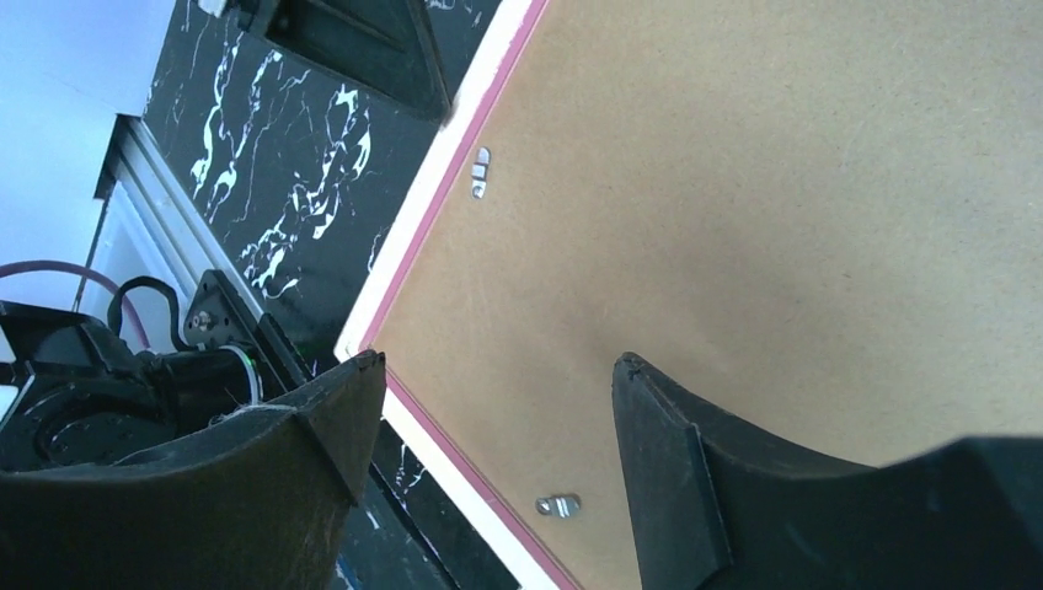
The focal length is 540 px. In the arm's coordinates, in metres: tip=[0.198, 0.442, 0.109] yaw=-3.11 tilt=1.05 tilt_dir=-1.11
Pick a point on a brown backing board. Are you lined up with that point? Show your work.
Brown backing board: at (754, 218)
Spot straight below the gripper: (626, 348)
Gap right in the image ≈ 0.052 m
Gap up in the image ≈ 0.049 m
Image right, in the arm's axes = (cos(yaw), sin(yaw)) = (cos(-3.11), sin(-3.11)) = (-1.000, -0.032)
Image up, in the arm's axes = (-sin(yaw), cos(yaw)) = (0.032, -1.000)
Move = gap right × image right + gap up × image up = 0.052 × (-1.000, -0.032) + 0.049 × (0.032, -1.000) = (-0.050, -0.051) m
New position = tip + move = (0.198, 0.442) + (-0.050, -0.051) = (0.148, 0.391) m
Length of the move = √((-0.050)² + (-0.051)²) = 0.071 m
Lined up (within 0.02 m)? 0.071 ≥ 0.02, so no
